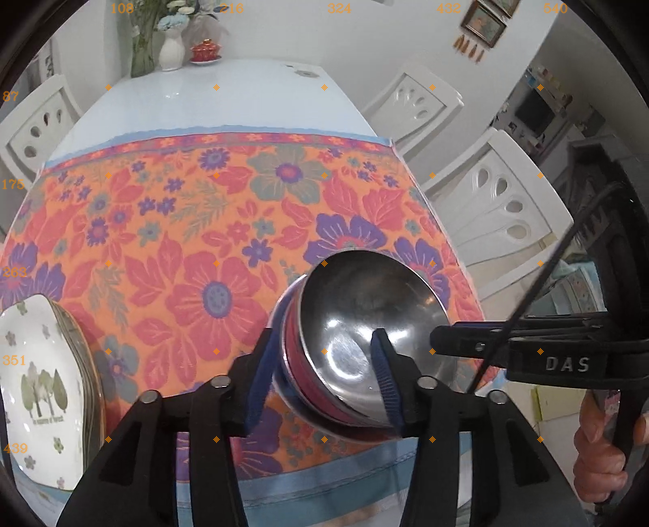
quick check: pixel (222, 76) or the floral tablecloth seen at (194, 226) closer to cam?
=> the floral tablecloth seen at (194, 226)
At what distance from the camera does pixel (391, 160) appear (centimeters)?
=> 43 cm
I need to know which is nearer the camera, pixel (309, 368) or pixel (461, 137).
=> pixel (309, 368)
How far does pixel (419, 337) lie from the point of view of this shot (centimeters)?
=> 17 cm
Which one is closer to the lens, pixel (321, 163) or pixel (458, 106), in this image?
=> pixel (321, 163)
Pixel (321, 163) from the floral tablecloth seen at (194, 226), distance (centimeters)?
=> 22 cm
